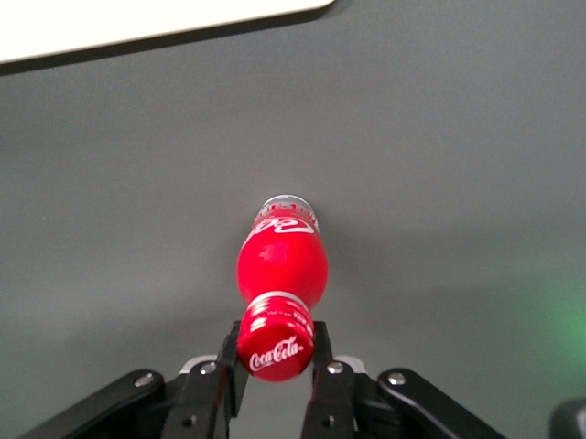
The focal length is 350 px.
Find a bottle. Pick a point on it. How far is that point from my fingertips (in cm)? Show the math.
Where the fingertips would meet: at (275, 341), depth ≈ 15.5 cm
Bottle: at (281, 265), depth ≈ 16.1 cm
Ahead = object depth - fingertip depth = 16.1 - 15.5 = 0.6 cm
Right of the fingertips ≈ 0.3 cm
Down from the fingertips ≈ -3.2 cm
Total distance = √(ahead² + right² + down²) = √(0.6² + 0.3² + (-3.2)²) = 3.3 cm
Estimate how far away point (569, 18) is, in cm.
28.6
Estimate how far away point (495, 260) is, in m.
0.34
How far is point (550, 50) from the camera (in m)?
0.29
